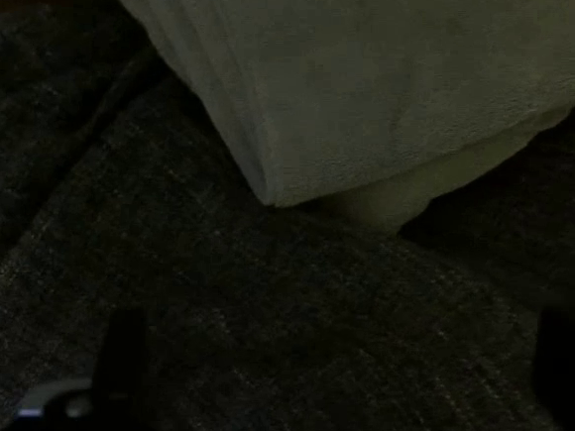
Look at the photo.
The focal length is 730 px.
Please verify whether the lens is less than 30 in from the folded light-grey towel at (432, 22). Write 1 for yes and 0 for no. 1
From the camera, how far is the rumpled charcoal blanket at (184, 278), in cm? 40.1 cm
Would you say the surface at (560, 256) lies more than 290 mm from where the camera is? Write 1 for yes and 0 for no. 1
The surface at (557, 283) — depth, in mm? 431 mm
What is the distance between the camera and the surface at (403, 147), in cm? 39.7 cm
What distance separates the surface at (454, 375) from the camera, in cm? 37.2 cm
